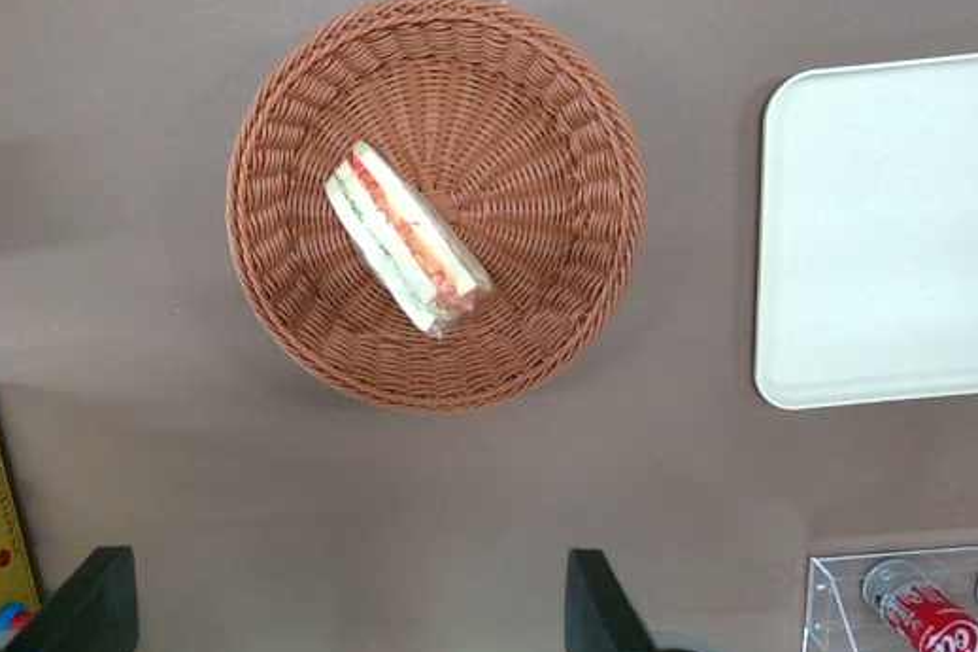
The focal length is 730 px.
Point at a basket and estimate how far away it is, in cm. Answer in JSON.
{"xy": [297, 144], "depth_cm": 53.9}
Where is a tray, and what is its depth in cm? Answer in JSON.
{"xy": [888, 229], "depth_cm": 56.5}
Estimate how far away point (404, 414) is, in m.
0.615
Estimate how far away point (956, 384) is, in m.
0.599
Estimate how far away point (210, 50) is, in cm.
53.6
